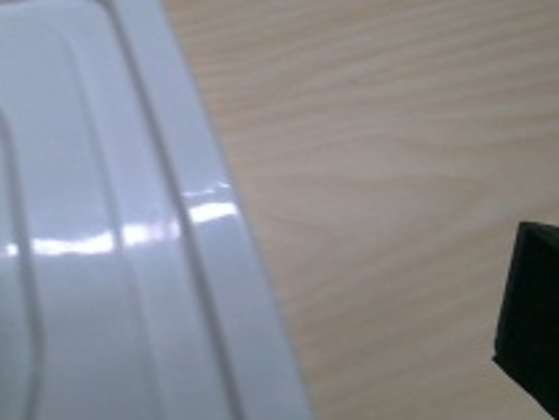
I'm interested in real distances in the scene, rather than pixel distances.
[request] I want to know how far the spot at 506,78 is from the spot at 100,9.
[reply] Around 153 mm.
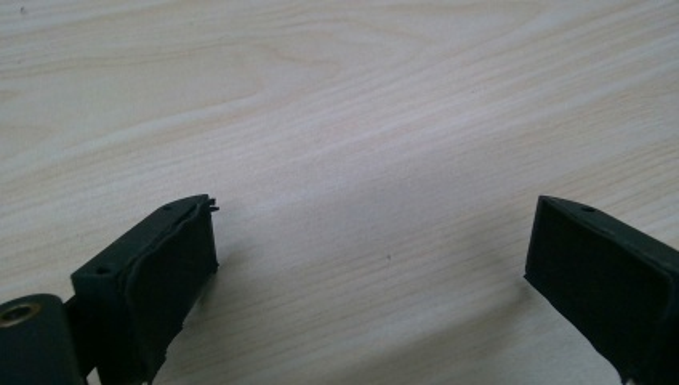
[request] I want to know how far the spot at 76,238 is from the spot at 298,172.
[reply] Around 73 mm.
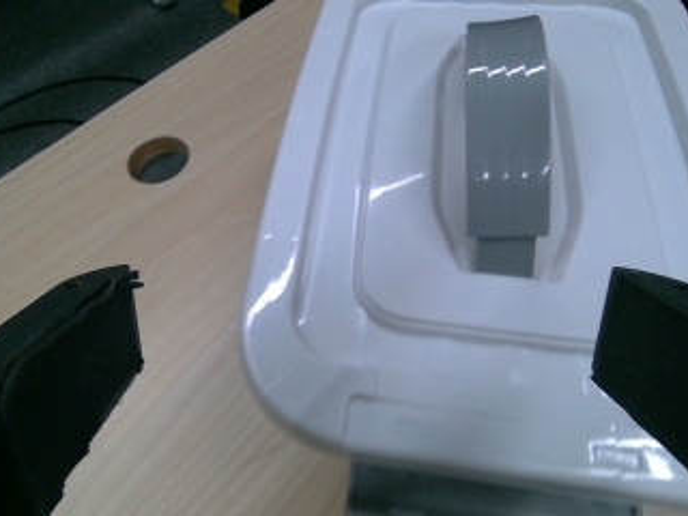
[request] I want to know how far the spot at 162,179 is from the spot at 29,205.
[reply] Around 101 mm.
